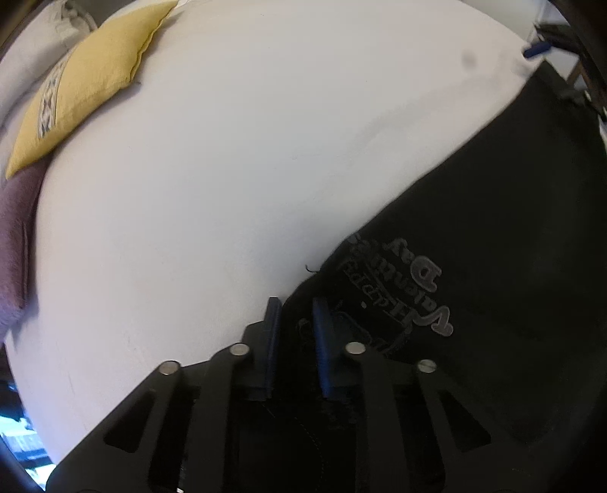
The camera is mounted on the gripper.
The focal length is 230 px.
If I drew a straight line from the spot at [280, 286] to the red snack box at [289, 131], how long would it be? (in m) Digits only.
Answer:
not found
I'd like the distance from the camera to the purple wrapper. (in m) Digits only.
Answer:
can't see any purple wrapper
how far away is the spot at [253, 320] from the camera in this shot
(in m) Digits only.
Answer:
0.129
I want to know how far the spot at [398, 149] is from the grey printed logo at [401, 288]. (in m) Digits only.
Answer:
0.093
